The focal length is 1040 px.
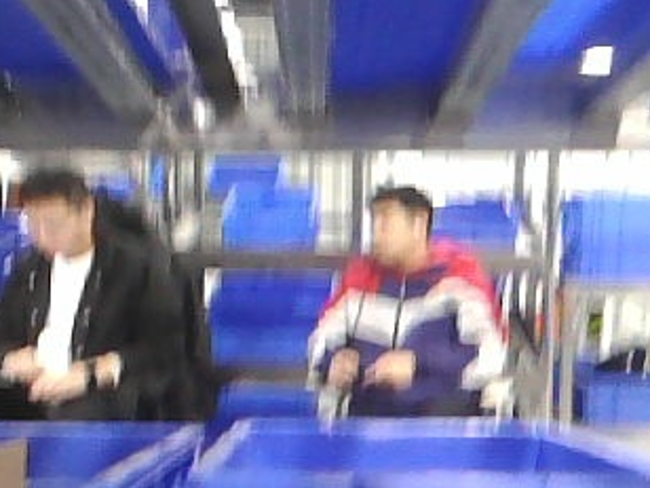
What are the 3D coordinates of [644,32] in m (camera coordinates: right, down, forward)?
(0.271, -0.179, 0.912)

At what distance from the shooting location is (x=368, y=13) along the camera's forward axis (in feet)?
2.79

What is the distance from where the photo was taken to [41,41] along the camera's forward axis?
93.7 cm

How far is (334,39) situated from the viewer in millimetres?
926

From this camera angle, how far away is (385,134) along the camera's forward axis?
1.07 meters

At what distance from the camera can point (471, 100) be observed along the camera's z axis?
98.8 cm

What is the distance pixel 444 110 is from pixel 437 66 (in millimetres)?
57

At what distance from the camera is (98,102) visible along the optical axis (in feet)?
3.44

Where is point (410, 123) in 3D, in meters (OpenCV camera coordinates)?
(0.086, -0.122, 1.068)

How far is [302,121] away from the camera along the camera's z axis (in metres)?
1.10

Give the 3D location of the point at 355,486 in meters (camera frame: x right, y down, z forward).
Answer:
(0.021, 0.169, 0.717)

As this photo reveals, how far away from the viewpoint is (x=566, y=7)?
897mm

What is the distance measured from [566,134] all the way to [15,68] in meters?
0.56

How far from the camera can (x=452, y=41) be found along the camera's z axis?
92.4 cm

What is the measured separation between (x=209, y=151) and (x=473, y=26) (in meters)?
0.32
